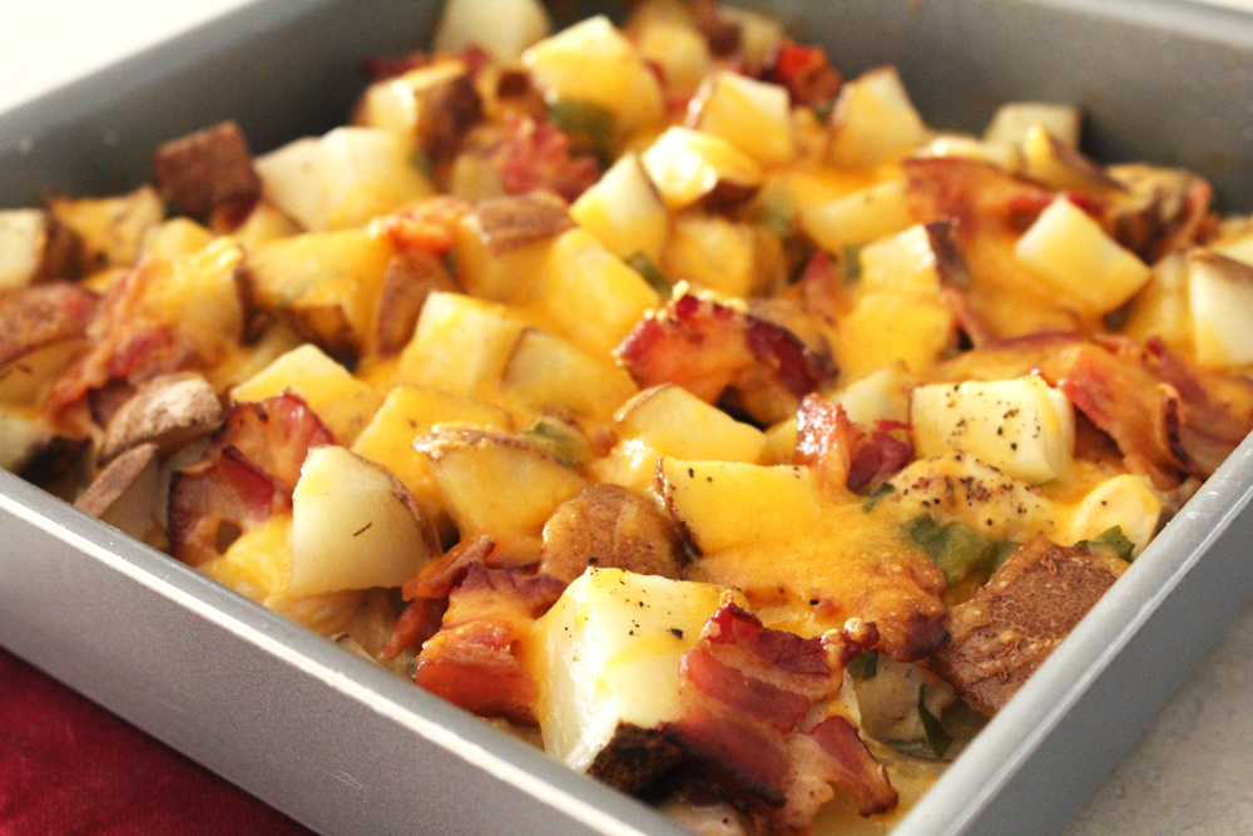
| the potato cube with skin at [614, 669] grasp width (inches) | 1.0 |
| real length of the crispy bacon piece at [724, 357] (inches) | 1.2 |
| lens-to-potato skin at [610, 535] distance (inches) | 11.2 |
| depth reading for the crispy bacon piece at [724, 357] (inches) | 12.7 |
